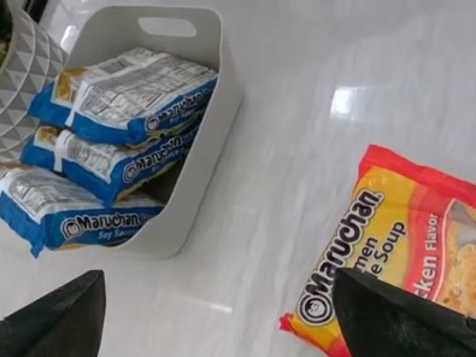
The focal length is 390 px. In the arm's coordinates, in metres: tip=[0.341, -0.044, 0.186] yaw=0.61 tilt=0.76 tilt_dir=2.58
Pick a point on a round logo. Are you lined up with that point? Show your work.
Round logo: pixel (313, 308)
Where the gripper would land, going straight down: (292, 326)
Error right in the image ≈ 0.015 m
Error up in the image ≈ 0.011 m
Image right, in the arm's axes = (cos(yaw), sin(yaw)) = (cos(0.61), sin(0.61)) = (0.820, 0.573)
Image up, in the arm's axes = (-sin(yaw), cos(yaw)) = (-0.573, 0.820)
Move = error right · image right + error up · image up = 0.015 · (0.820, 0.573) + 0.011 · (-0.573, 0.820) = (0.006, 0.018) m
Target = tip + move = (0.341, -0.044) + (0.006, 0.018) = (0.347, -0.026) m
Distance to move = √(0.006² + 0.018²) = 0.019 m
Lined up (within 0.02 m)? 0.019 < 0.02, so yes
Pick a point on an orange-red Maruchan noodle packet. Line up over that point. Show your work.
Orange-red Maruchan noodle packet: pixel (456, 241)
Where the gripper would land, going straight down: (292, 326)
Error right in the image ≈ 0.099 m
Error up in the image ≈ 0.044 m
Image right, in the arm's axes = (cos(yaw), sin(yaw)) = (cos(0.61), sin(0.61)) = (0.820, 0.573)
Image up, in the arm's axes = (-sin(yaw), cos(yaw)) = (-0.573, 0.820)
Move = error right · image right + error up · image up = 0.099 · (0.820, 0.573) + 0.044 · (-0.573, 0.820) = (0.056, 0.093) m
Target = tip + move = (0.341, -0.044) + (0.056, 0.093) = (0.397, 0.049) m
Distance to move = √(0.056² + 0.093²) = 0.109 m
Lined up before moving (within 0.02 m)? 0.109 ≥ 0.02, so no
